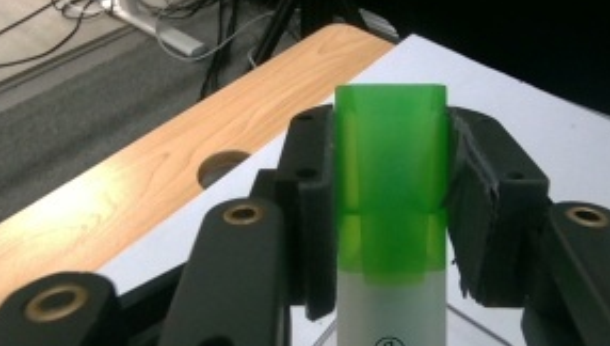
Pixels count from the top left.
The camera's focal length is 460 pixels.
For pixel x=534, y=229 and pixel x=195, y=67, which is farther from the camera?
(a) pixel x=195, y=67 (b) pixel x=534, y=229
(a)
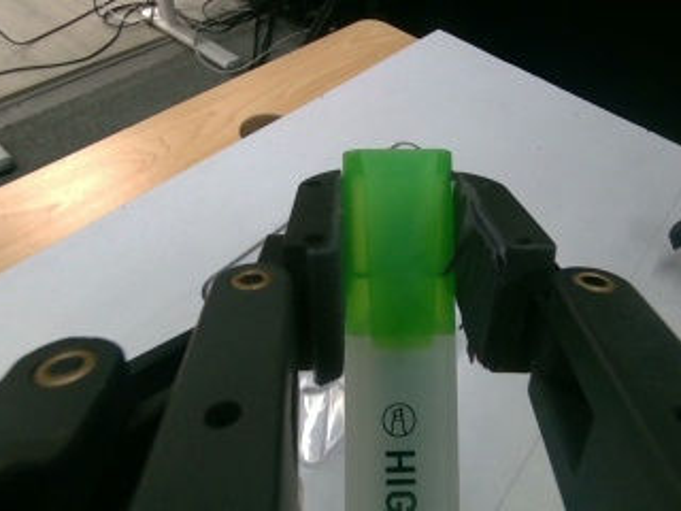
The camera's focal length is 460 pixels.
For pixel x=54, y=484 and pixel x=413, y=207, which is farther from the camera?
(a) pixel x=54, y=484 (b) pixel x=413, y=207
(b)
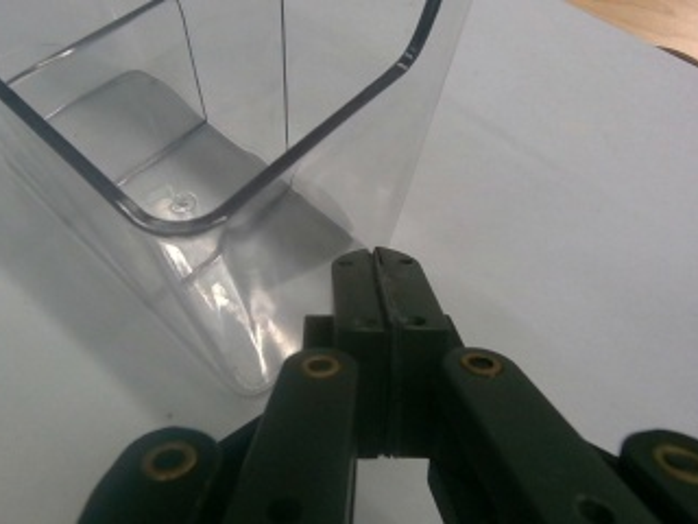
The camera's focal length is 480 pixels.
For pixel x=365, y=38 and pixel x=103, y=147, which is farther from the camera?
(a) pixel x=103, y=147 (b) pixel x=365, y=38
(b)
